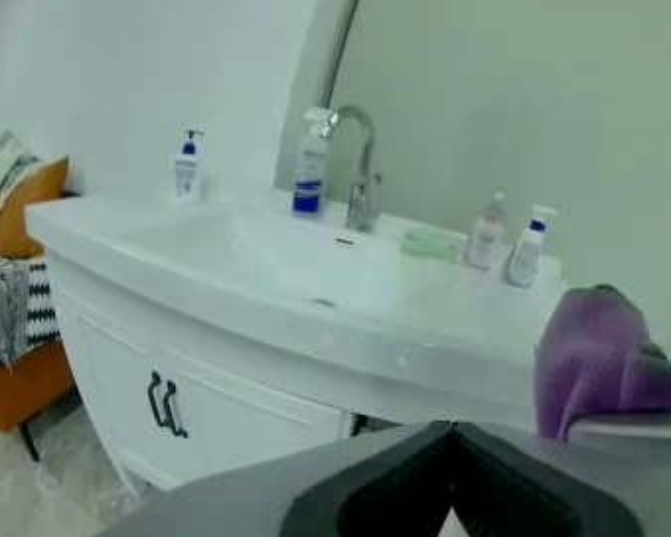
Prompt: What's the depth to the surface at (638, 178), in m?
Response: 0.578 m

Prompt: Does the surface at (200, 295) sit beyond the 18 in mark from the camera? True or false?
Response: false

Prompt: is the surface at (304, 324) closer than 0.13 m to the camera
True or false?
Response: false

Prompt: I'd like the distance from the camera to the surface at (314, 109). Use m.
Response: 0.637 m

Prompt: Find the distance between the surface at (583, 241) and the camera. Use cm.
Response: 70.1 cm

